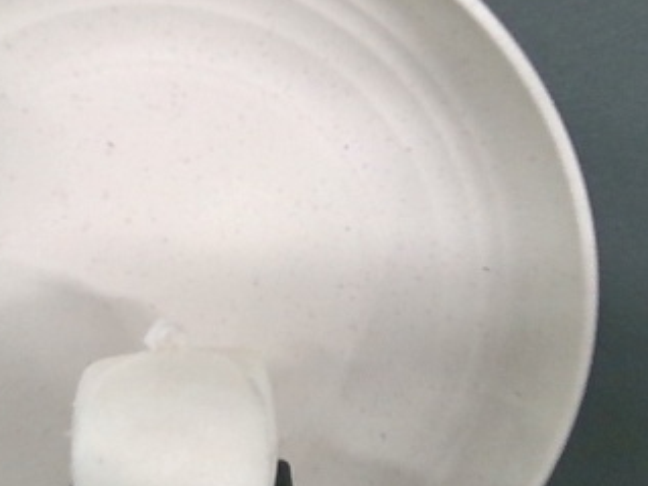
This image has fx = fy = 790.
Straight-line distance, the bun located at (171, 448) to the round cream plate located at (131, 110)?
~82 mm
The bun located at (171, 448) is how far from the camera?
~130 mm
Distance from camera: which is greater, the point at (277, 484) or the round cream plate located at (131, 110)?
The round cream plate located at (131, 110)
